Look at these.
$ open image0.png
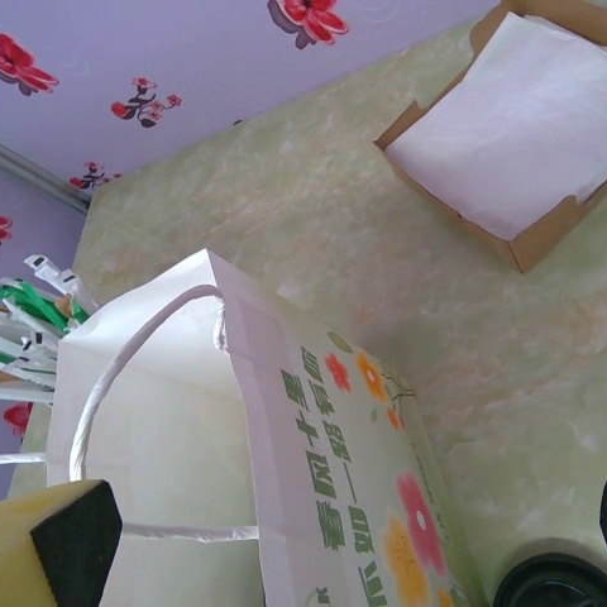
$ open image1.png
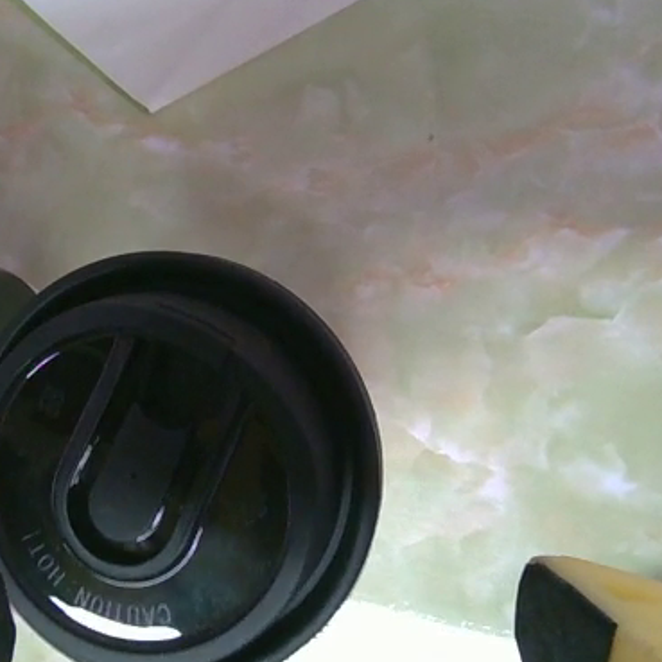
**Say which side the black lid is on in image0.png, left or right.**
right

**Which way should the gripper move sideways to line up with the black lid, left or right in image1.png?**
left

